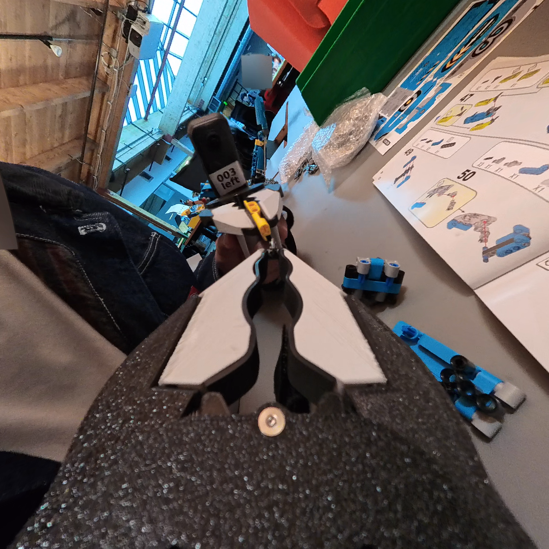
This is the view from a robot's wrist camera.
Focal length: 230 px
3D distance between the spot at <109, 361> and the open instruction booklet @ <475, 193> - 35.9 cm
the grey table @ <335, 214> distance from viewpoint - 30.3 cm
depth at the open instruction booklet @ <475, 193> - 13.7 cm
